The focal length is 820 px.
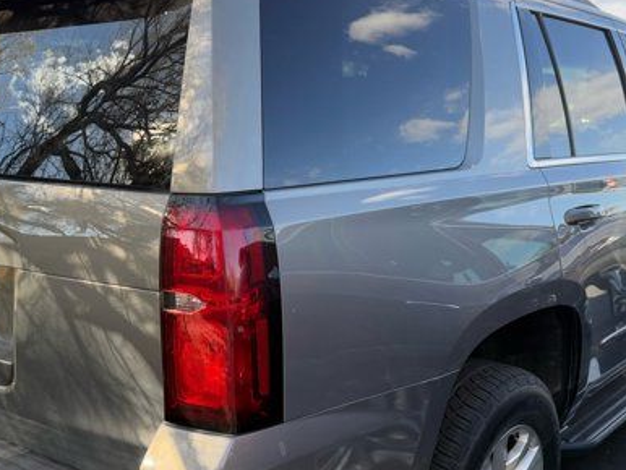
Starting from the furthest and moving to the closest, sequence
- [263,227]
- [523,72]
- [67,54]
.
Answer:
[523,72] → [67,54] → [263,227]

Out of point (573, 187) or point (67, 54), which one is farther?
point (573, 187)

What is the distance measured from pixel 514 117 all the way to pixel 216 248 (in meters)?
1.41

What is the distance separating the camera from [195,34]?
6.06 ft

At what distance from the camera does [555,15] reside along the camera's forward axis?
3211 mm

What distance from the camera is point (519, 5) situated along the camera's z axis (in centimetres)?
295

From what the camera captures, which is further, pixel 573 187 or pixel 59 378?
pixel 573 187

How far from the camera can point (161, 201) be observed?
182cm

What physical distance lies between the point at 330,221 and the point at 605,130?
1957mm

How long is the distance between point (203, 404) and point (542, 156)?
64.6 inches

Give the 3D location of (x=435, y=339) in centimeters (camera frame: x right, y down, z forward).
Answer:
(33, 28, 221)

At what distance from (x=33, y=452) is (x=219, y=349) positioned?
0.78 meters

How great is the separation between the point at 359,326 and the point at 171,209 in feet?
1.78

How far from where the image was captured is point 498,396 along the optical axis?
2488mm

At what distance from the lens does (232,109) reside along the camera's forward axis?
182 cm

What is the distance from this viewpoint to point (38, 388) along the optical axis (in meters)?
2.11

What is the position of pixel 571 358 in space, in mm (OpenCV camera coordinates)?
(975, 469, 3102)

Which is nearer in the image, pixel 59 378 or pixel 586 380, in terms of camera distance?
pixel 59 378

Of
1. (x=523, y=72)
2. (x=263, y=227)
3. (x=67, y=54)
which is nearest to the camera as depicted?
(x=263, y=227)

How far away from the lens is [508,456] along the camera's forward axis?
271cm

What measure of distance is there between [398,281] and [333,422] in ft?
1.32

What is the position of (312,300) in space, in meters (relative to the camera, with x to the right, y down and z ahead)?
(0.00, 0.15, 1.88)

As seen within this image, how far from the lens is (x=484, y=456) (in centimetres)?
243
